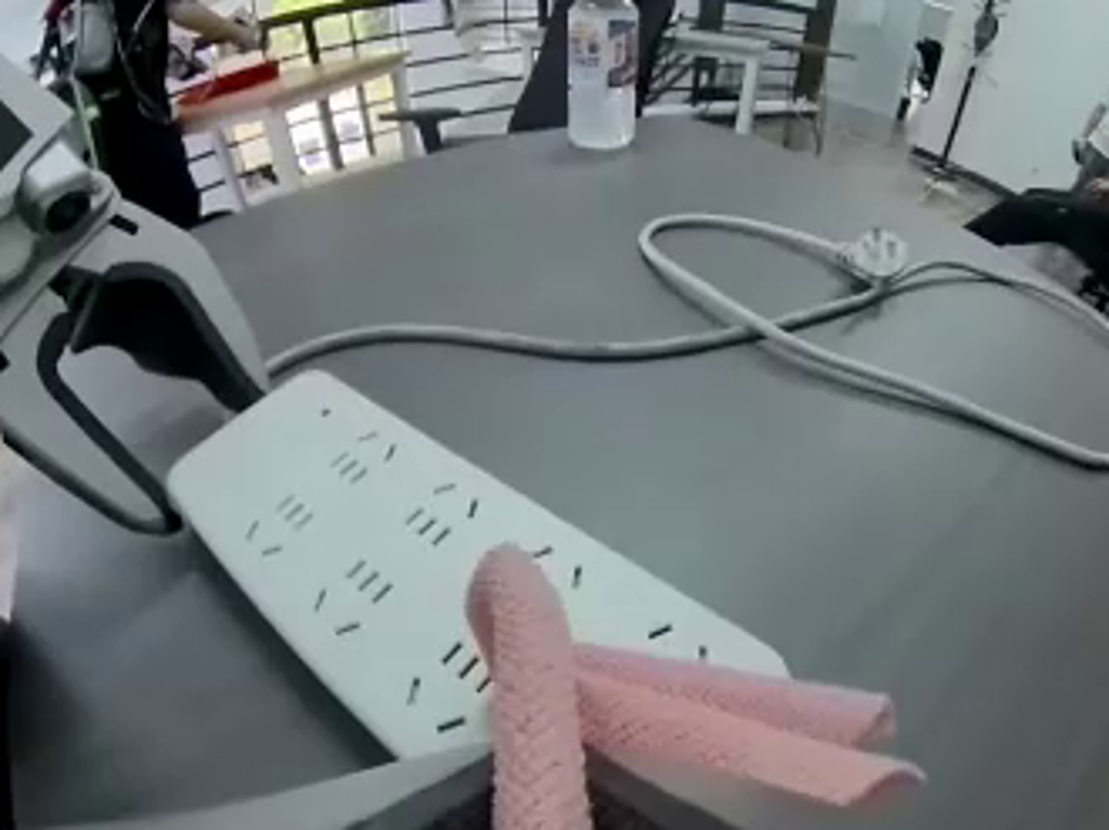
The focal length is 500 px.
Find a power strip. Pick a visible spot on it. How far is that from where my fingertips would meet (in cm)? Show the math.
Where the fingertips would meet: at (514, 727), depth ≈ 10.7 cm
Power strip: at (344, 519), depth ≈ 15.6 cm
Ahead = object depth − fingertip depth = 15.6 − 10.7 = 4.9 cm
Right of the fingertips ≈ -5.8 cm
Down from the fingertips ≈ -4.3 cm
Total distance = √(ahead² + right² + down²) = √(4.9² + (-5.8)² + (-4.3)²) = 8.7 cm
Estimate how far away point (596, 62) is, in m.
0.45
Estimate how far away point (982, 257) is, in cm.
36.3
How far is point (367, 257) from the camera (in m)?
0.34
